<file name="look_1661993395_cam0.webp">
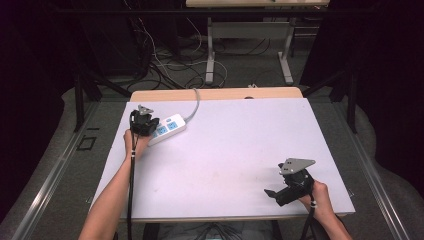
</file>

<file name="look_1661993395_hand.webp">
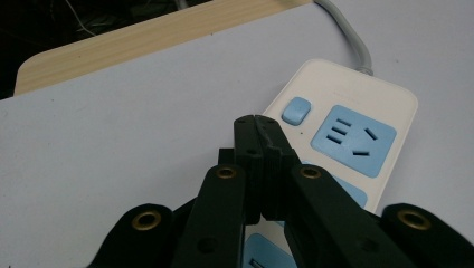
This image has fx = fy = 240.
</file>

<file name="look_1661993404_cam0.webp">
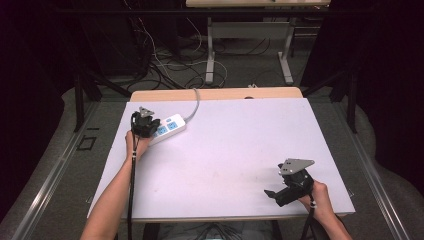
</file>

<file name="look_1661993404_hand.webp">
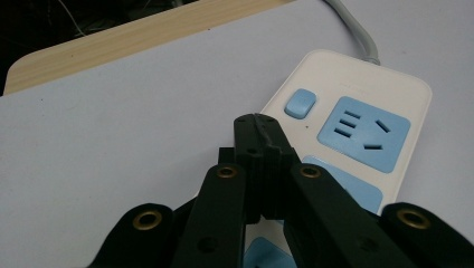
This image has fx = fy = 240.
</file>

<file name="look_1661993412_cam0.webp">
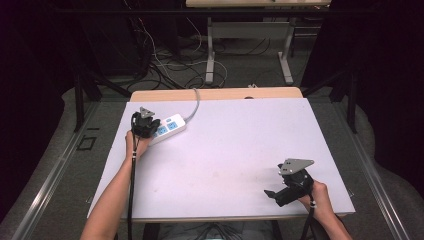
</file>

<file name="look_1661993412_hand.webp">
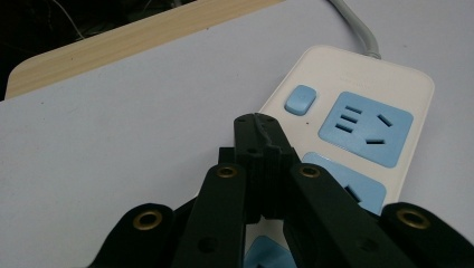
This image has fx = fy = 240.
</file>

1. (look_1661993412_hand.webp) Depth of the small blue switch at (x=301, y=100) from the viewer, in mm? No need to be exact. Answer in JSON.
{"answer_mm": 123}
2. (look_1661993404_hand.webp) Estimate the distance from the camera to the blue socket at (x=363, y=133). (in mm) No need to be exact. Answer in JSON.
{"answer_mm": 113}
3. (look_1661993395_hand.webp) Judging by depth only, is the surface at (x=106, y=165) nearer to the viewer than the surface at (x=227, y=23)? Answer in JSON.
{"answer": true}
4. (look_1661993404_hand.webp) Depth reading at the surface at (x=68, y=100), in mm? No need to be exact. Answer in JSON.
{"answer_mm": 187}
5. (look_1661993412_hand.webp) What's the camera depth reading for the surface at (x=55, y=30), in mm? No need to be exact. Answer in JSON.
{"answer_mm": 1375}
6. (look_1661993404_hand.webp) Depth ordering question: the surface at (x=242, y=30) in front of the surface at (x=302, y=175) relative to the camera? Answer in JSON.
{"answer": false}
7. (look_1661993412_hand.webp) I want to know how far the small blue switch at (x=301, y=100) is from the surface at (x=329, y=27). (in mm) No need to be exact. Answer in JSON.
{"answer_mm": 116}
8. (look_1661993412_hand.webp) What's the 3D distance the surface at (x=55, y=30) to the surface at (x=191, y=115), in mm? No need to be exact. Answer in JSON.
{"answer_mm": 1677}
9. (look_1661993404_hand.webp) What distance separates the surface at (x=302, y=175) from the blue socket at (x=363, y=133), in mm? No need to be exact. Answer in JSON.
{"answer_mm": 58}
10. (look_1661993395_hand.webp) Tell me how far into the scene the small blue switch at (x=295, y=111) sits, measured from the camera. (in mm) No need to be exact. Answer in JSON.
{"answer_mm": 135}
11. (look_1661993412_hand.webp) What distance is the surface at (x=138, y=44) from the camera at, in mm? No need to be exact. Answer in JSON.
{"answer_mm": 257}
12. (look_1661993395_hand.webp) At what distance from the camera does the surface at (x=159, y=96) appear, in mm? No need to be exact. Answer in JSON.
{"answer_mm": 193}
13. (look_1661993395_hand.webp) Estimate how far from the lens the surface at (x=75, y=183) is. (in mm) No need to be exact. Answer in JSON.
{"answer_mm": 156}
